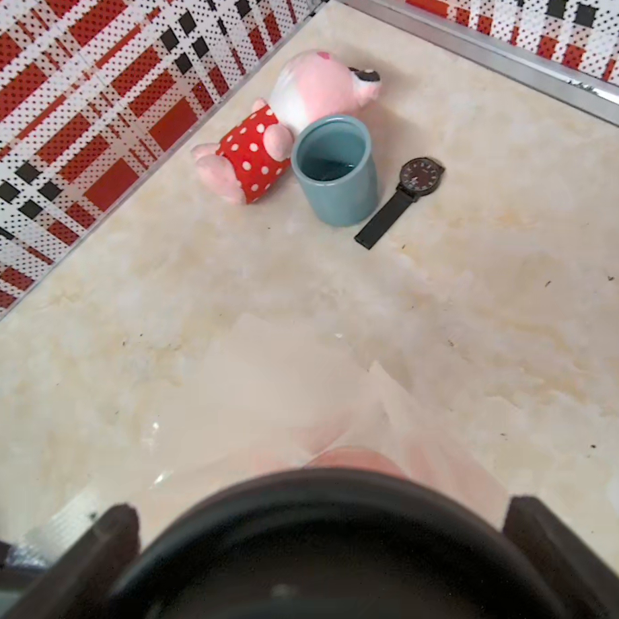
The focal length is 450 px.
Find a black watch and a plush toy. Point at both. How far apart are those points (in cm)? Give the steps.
Black watch: at (419, 175), depth ≈ 45.6 cm
Plush toy: at (321, 88), depth ≈ 43.5 cm
Offset in the image plane ≈ 12.4 cm
Depth offset = 45.6 - 43.5 = 2.1 cm
Straight-line distance = sqrt(offset in the image plane^2 + depth offset^2) = sqrt(12.4^2 + 2.1^2) = 12.6 cm
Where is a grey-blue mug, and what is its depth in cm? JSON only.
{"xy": [343, 147], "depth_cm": 44.4}
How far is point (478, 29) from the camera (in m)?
0.553
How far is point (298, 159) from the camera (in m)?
0.425
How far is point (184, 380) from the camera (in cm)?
44.1
